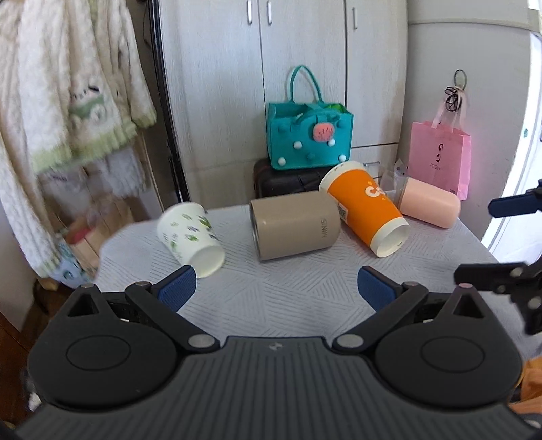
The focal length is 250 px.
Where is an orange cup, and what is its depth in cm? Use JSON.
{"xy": [368, 207], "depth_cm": 30.8}
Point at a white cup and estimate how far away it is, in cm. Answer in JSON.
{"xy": [190, 237], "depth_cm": 27.7}
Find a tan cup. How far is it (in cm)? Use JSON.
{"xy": [294, 227], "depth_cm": 28.4}
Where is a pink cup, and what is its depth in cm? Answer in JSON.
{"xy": [429, 206], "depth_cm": 34.2}
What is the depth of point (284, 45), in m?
0.786
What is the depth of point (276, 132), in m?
0.780
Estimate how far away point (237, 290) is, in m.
0.277
